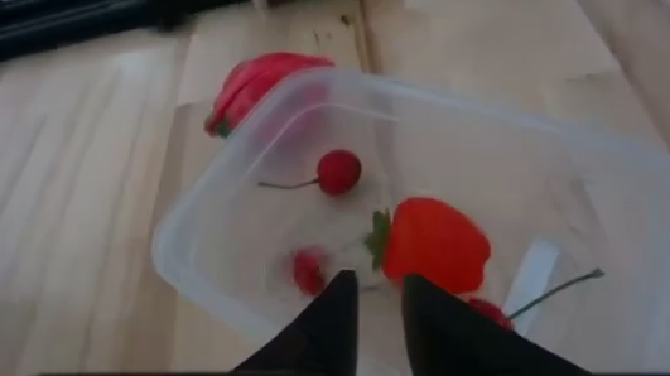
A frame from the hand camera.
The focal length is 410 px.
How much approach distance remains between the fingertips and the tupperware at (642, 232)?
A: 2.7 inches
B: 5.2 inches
A
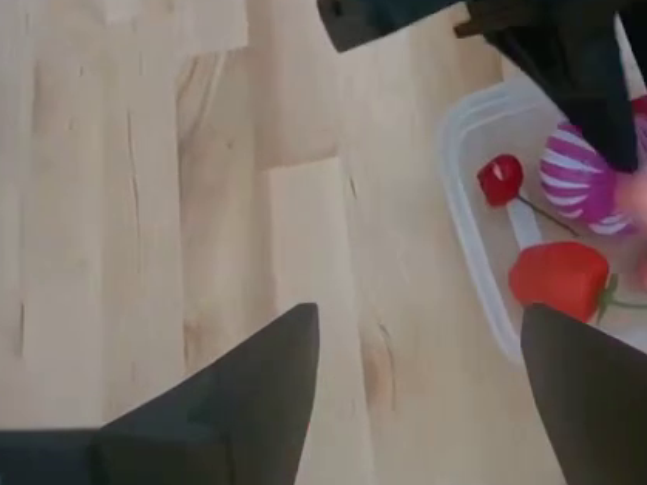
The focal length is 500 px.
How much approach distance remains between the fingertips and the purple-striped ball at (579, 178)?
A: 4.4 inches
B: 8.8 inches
A
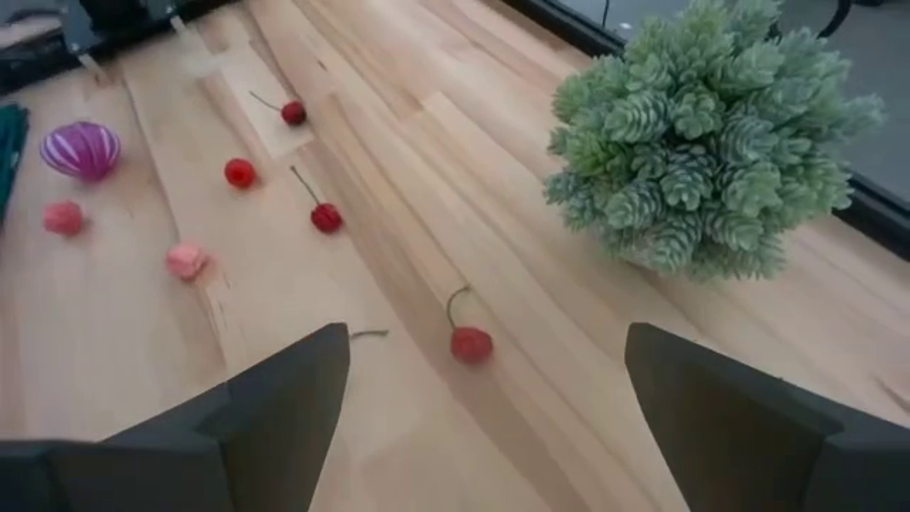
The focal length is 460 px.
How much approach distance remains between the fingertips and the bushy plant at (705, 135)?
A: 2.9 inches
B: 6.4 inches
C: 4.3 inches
C
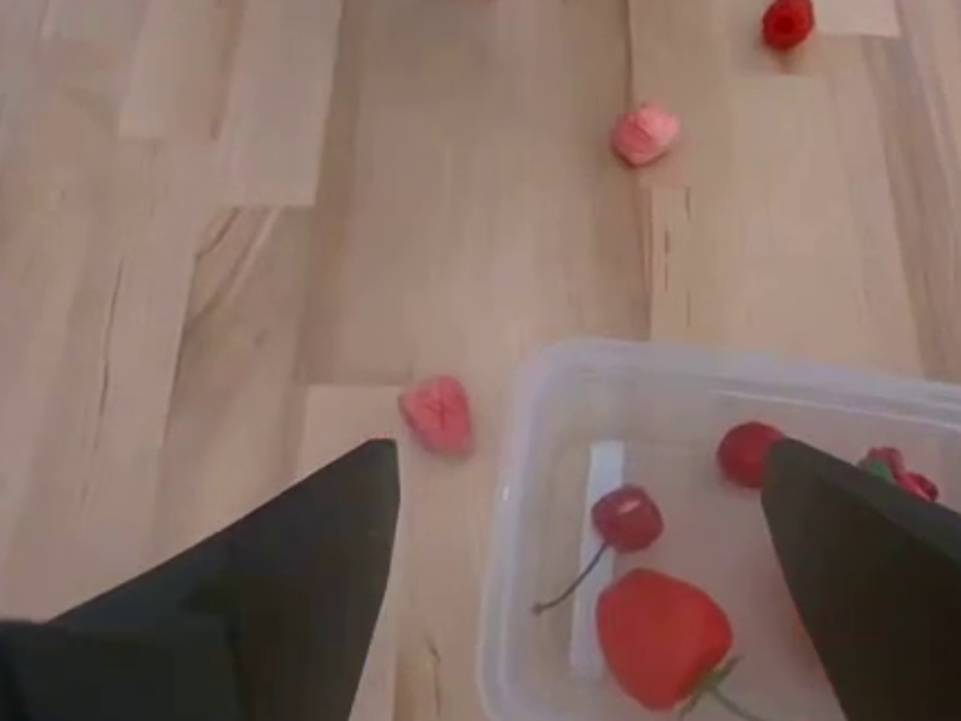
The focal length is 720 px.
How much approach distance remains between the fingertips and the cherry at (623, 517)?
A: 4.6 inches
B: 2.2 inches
A
